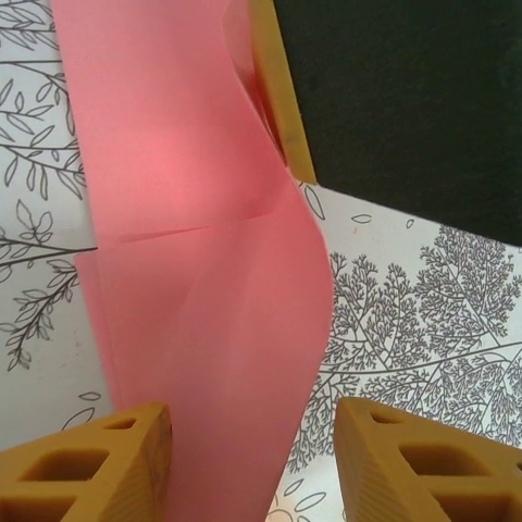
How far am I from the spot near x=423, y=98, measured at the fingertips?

7.1 centimetres

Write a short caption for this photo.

A creased pink sheet lies on a black-and-white botanical print in front of a robot gripper.

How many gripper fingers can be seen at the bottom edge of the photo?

Two gripper fingers can be seen.

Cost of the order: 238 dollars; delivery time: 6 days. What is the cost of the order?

The order costs 238 dollars.

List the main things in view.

Pink sheet, dark panel with a yellow edge, leaf-patterned surface, gripper fingers

